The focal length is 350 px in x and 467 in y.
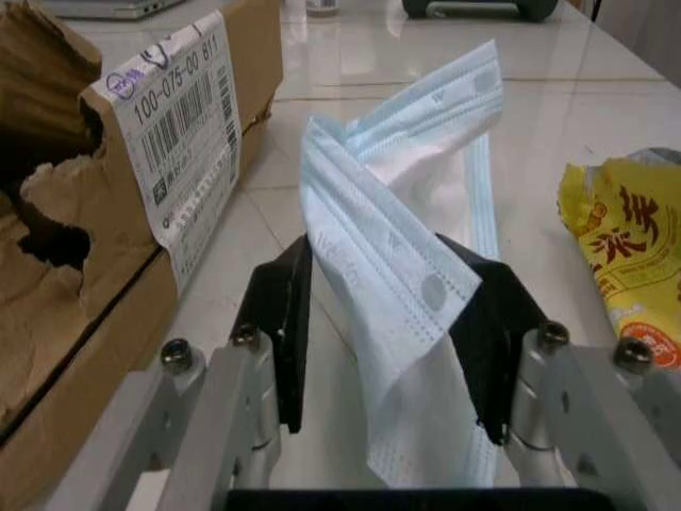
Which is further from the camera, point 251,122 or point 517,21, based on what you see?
point 517,21

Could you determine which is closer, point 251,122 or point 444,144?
point 444,144

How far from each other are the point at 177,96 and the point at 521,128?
242 millimetres

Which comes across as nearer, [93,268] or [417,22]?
[93,268]

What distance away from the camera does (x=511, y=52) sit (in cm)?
38.9

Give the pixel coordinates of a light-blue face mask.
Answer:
(399, 245)

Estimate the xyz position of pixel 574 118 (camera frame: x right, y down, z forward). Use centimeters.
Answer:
(18.6, -8.1, 27.1)

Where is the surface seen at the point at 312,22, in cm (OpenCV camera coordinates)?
(-3.8, -25.2, 49.8)

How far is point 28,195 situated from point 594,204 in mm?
214

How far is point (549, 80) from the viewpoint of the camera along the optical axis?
0.329 m

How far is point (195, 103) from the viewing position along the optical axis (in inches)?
6.02

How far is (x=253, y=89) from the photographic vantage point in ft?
0.682

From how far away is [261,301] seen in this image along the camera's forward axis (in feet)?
0.323

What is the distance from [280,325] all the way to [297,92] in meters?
0.265

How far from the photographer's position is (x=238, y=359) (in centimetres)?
7.8

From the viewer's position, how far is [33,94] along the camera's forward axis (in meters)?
0.105

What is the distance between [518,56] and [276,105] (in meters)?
0.271

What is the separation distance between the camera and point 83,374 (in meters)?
0.114
